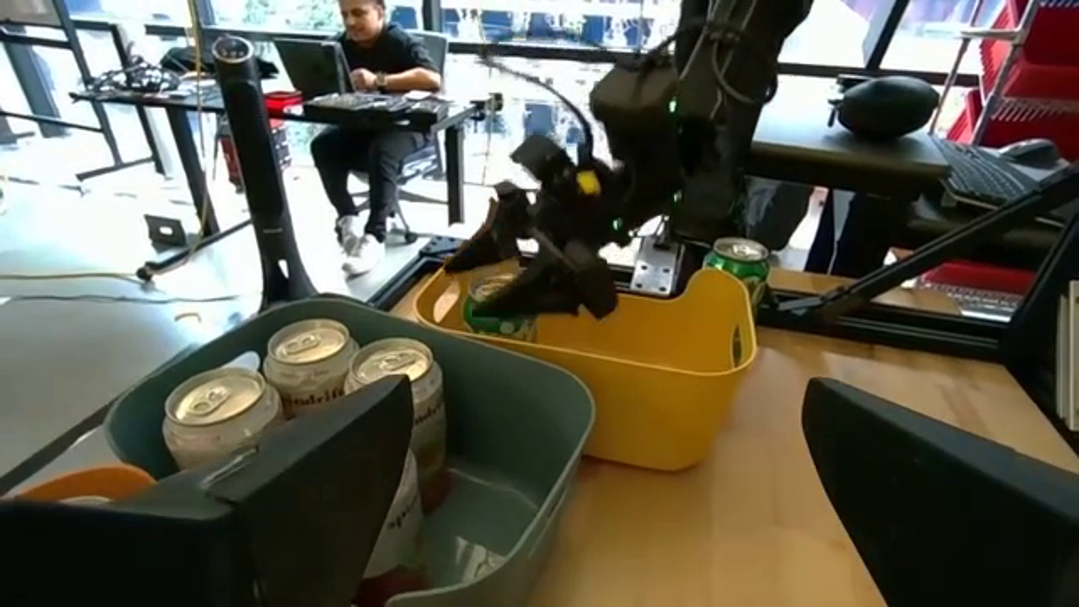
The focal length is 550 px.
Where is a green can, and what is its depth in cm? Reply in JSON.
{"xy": [735, 255], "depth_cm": 55.4}
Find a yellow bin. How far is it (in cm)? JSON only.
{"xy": [671, 378], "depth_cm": 39.5}
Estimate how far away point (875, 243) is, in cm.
89.7
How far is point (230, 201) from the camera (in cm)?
298.9
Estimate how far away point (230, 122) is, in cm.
182.7
